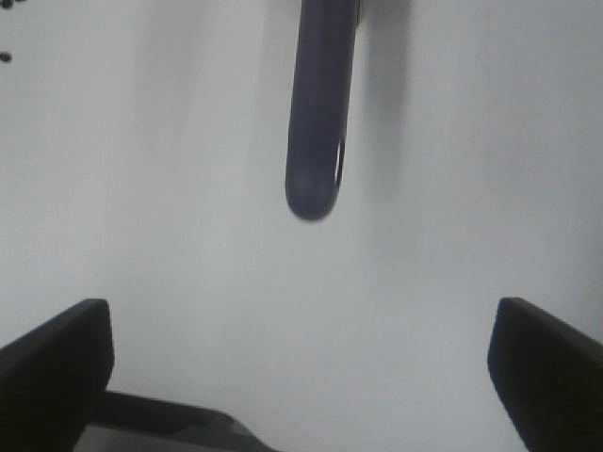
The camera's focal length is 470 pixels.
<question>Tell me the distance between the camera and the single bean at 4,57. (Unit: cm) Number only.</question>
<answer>37.9</answer>
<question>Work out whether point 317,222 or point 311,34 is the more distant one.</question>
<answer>point 317,222</answer>
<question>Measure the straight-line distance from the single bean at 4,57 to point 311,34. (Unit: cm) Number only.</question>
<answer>28.7</answer>
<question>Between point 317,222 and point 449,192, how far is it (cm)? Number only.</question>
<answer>10.1</answer>
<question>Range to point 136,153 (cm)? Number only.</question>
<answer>37.4</answer>
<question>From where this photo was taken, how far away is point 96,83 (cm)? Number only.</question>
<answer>37.4</answer>
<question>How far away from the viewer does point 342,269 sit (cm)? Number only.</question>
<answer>36.2</answer>
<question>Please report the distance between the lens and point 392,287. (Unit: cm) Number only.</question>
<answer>35.9</answer>
